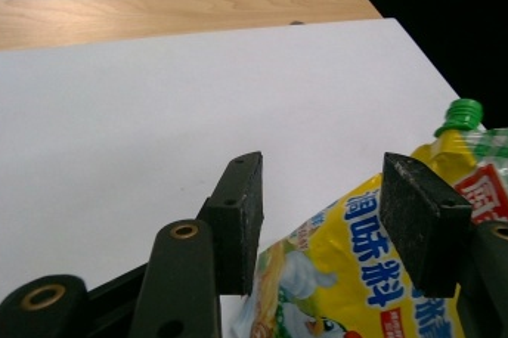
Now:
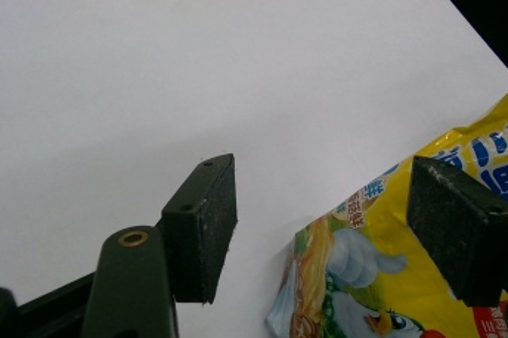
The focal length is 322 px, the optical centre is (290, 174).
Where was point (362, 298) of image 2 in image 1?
[304, 307]
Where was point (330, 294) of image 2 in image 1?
[281, 304]
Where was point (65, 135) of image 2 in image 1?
[66, 167]
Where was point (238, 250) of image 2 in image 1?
hidden
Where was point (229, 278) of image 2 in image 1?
hidden
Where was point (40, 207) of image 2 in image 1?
[42, 229]
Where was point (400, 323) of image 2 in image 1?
[330, 326]
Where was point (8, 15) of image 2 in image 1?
[21, 65]
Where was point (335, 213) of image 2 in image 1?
[289, 238]
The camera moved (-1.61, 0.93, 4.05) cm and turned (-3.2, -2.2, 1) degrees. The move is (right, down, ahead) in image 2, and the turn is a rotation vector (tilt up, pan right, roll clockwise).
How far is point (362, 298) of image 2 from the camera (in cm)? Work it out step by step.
Match in image 1: (304, 307)
Lens distortion: small
Corrected for the turn = (304, 307) rotated by (3.2, 2.2, -1) degrees = (318, 286)
Shift in x = 318 - 362 = -44 px
Pixels from centre = 318 - 290 = 28 px
Depth = (focal length * move right - pixels from centre * move ahead) / shift = (322 * (-1.61) - 28 * 4.05) / (-44) = (-518.42 - 113.4) / (-44) = -631.82 / (-44) = 14.4 cm
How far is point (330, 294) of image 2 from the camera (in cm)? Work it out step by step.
Match in image 1: (281, 304)
Lens distortion: small
Corrected for the turn = (281, 304) rotated by (3.2, 2.2, -1) degrees = (295, 284)
Shift in x = 295 - 330 = -35 px
Pixels from centre = 295 - 290 = 5 px
Depth = (focal length * move right - pixels from centre * move ahead) / shift = (322 * (-1.61) - 5 * 4.05) / (-35) = (-518.42 - 20.25) / (-35) = -538.67 / (-35) = 15.4 cm
